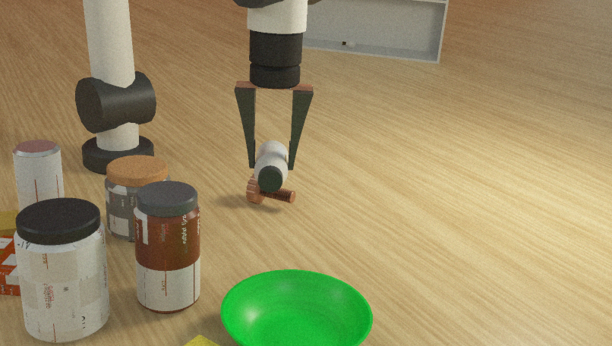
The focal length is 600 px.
Quick sanity check: the jar at [167, 246] more than 30 cm out from the camera? Return a boolean.
Answer: true
Work out how far the bowl at [295, 313] is from the camera's viewpoint. (in centimetres) Reply in plain English.
Answer: I'd say 67.3 cm.
Does the camera see pixel [206, 256] at a greater distance than the bolt at [260, 195]? Return a boolean.
Answer: false
For this image, is pixel [9, 288] less than 100 cm away from the camera? Return a boolean.
Answer: true
